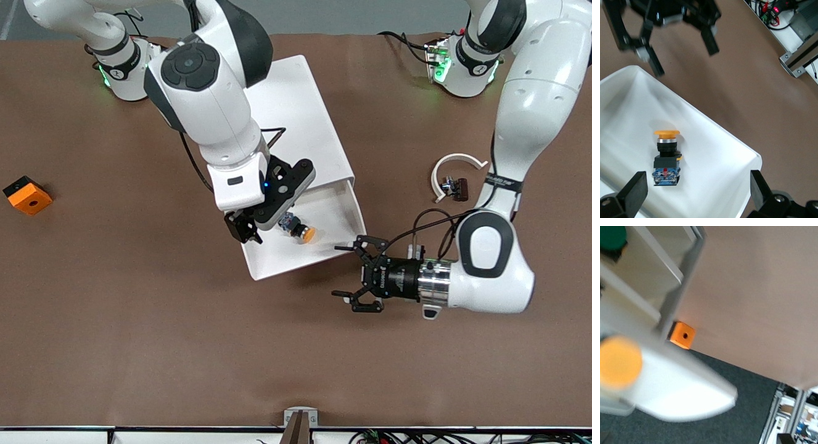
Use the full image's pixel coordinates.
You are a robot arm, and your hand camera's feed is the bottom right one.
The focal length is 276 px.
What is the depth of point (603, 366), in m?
0.21
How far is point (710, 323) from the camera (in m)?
0.90
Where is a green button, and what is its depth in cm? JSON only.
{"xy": [608, 230], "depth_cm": 30.8}
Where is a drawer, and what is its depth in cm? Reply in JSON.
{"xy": [675, 398], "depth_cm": 30.1}
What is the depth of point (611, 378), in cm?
21.2
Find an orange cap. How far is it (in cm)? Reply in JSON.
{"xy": [616, 363], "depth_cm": 21.3}
